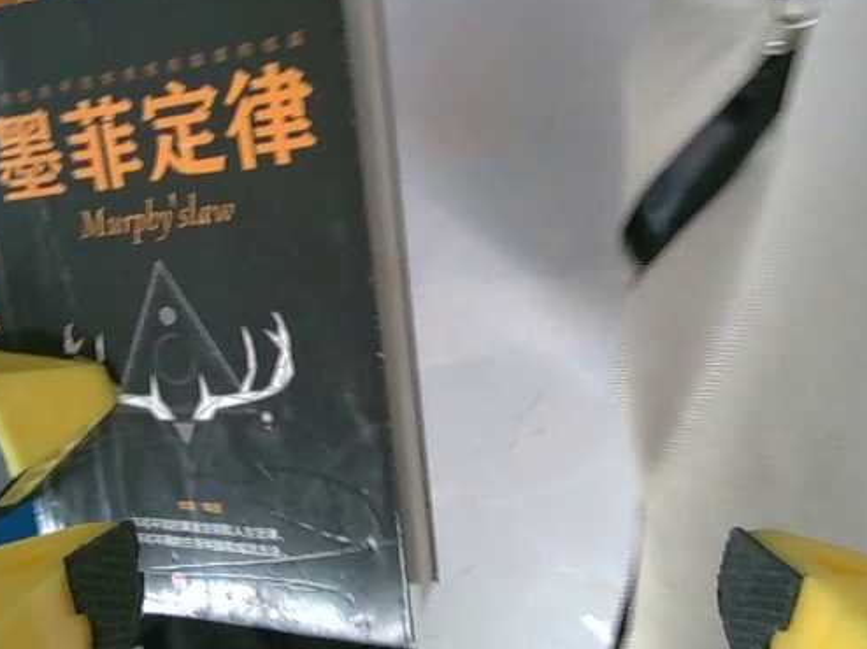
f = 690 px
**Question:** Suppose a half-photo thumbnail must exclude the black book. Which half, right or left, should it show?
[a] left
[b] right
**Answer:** b

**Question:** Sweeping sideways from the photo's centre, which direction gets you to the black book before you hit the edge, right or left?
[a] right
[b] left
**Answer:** b

